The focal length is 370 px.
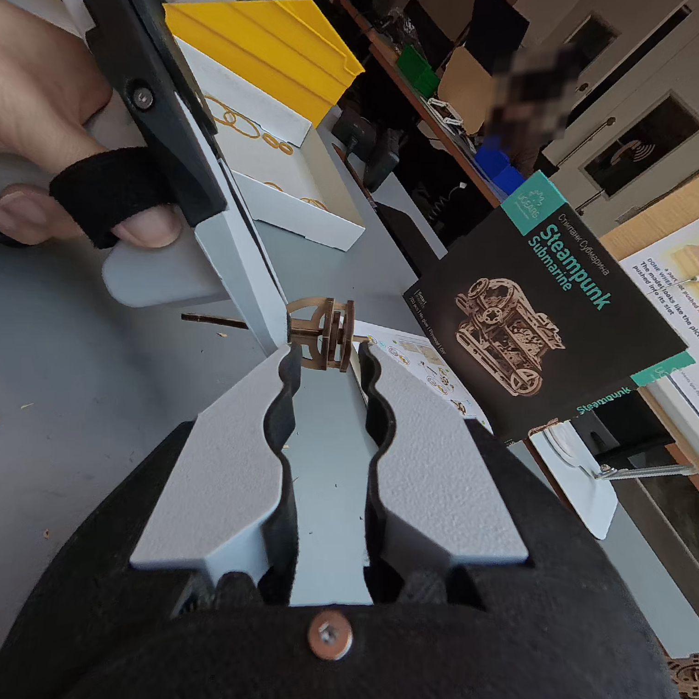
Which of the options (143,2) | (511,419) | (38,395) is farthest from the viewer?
(511,419)

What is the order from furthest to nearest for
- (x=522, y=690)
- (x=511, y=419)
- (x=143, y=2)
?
(x=511, y=419), (x=143, y=2), (x=522, y=690)

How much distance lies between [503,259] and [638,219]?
0.520 ft

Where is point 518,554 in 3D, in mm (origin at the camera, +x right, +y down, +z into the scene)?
(29, 36, 62)

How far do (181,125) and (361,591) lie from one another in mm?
221

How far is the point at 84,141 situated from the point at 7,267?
9.2 centimetres

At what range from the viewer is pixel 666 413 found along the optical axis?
35.8 centimetres

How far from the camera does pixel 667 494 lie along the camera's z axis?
11.067 feet

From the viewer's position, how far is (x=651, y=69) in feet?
12.107

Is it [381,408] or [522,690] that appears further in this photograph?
[381,408]

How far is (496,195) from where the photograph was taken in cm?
172.1

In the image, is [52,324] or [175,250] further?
[52,324]

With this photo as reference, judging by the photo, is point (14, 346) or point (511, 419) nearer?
point (14, 346)

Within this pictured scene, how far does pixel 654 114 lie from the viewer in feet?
12.118

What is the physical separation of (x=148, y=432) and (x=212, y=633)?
145 millimetres

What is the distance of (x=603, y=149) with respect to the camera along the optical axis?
3.945 meters

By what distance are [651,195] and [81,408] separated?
4848 mm

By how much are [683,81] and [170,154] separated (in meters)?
5.055

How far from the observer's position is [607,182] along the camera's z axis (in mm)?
3945

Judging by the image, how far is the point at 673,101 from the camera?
3606 mm

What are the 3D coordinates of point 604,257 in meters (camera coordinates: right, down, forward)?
(0.203, -0.071, 0.311)

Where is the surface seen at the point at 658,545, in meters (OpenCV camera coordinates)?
(2.298, 1.486, 2.746)

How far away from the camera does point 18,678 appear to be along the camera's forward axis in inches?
1.75
